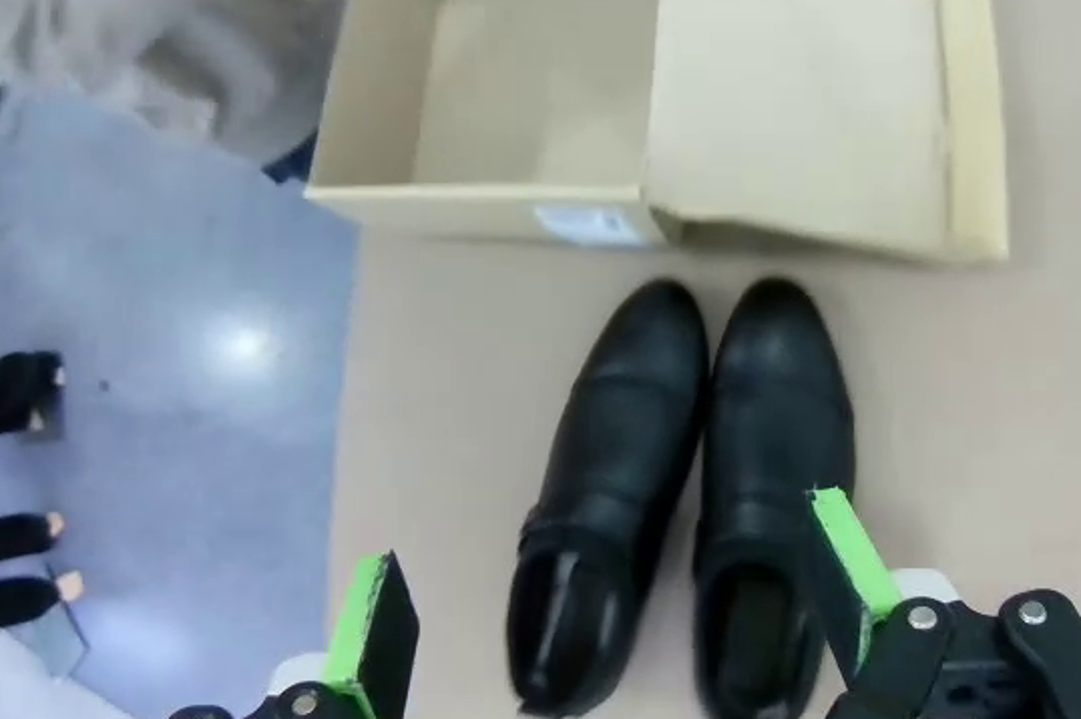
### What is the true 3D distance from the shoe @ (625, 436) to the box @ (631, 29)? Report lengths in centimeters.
29.6 centimeters

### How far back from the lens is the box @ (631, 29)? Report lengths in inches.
19.6 inches

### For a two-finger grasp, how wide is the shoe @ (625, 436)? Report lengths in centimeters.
7.5 centimeters

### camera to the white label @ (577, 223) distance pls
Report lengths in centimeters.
41.9 centimeters

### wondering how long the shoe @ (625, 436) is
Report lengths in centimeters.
26.7 centimeters

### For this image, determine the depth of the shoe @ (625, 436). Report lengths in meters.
0.409 meters

